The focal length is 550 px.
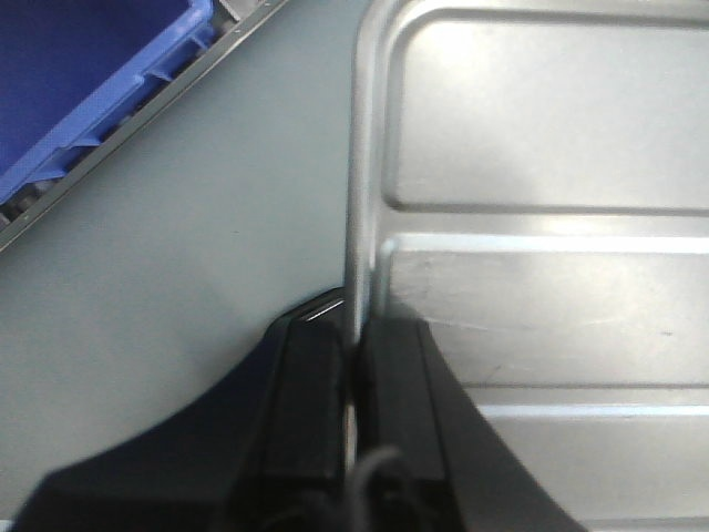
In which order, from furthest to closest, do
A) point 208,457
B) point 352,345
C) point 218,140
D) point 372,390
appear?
point 218,140
point 352,345
point 372,390
point 208,457

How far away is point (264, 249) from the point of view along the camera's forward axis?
923mm

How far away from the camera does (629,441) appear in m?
0.140

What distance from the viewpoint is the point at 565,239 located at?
121 mm

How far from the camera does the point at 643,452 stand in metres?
0.141

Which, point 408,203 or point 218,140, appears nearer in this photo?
point 408,203

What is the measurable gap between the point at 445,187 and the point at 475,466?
0.062 m

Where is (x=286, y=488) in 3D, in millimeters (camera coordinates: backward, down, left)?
(-68, 31, 7)

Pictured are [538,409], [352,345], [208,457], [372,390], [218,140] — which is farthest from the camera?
[218,140]

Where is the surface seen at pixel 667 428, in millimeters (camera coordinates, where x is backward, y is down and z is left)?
(-139, 47, -82)

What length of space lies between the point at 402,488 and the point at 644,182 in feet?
0.293

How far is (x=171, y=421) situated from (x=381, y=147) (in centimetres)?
6.6

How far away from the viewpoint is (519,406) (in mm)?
134

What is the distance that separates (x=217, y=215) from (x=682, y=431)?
83.4 cm

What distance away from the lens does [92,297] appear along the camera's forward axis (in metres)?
0.916

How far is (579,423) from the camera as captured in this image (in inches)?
5.36

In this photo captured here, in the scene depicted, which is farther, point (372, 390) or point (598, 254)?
point (598, 254)

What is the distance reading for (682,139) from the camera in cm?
11.7

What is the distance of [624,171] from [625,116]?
11mm

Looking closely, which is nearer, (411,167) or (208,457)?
(208,457)

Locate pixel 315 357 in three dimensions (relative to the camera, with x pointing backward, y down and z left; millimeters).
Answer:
(-95, 20, 5)

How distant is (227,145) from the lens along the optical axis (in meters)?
0.904

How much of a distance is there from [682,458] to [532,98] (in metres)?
0.103
